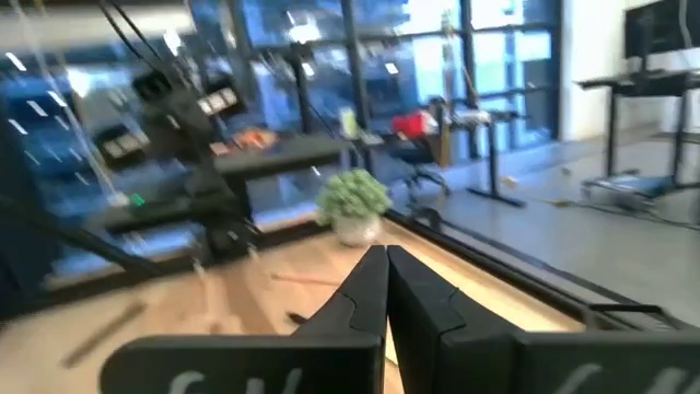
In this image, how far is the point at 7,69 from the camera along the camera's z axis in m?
2.626

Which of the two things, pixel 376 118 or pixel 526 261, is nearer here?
pixel 526 261

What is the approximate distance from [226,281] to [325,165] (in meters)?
0.531

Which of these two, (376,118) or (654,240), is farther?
(376,118)

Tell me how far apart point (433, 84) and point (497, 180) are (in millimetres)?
1430

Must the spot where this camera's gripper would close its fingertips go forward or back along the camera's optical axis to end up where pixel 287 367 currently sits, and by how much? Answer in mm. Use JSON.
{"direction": "back", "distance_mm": 74}

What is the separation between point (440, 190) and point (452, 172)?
611 millimetres

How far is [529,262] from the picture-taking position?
6.910 feet

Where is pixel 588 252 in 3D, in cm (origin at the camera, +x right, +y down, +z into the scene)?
(139.4, 33.2, 210.9)

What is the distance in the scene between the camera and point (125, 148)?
1.414 feet

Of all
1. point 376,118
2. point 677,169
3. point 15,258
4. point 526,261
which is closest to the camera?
point 15,258

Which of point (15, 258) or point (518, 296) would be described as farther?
point (15, 258)

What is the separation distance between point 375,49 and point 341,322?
407.8cm

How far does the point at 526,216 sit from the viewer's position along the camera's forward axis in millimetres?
2759

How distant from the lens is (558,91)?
4461 mm

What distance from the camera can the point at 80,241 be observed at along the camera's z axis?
0.614 m

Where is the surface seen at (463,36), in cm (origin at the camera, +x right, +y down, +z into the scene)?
(123.6, -185.7, 408.9)

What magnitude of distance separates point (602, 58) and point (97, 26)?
17.507ft

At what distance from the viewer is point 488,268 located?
0.544 metres

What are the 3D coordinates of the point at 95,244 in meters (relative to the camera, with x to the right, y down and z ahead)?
(-0.464, 0.085, 0.624)

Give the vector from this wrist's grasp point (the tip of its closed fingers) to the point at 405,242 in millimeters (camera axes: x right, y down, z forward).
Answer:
(84, 69, 579)

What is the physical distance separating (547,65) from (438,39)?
1540 mm

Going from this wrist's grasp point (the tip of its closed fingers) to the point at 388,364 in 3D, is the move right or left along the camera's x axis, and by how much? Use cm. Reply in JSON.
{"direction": "right", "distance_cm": 2.5}

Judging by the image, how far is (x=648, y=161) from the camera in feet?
10.405

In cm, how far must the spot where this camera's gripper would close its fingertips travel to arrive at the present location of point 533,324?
38.8

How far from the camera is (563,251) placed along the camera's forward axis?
7.098ft

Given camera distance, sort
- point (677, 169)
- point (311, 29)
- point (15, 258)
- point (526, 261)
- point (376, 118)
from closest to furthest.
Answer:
1. point (15, 258)
2. point (526, 261)
3. point (677, 169)
4. point (311, 29)
5. point (376, 118)
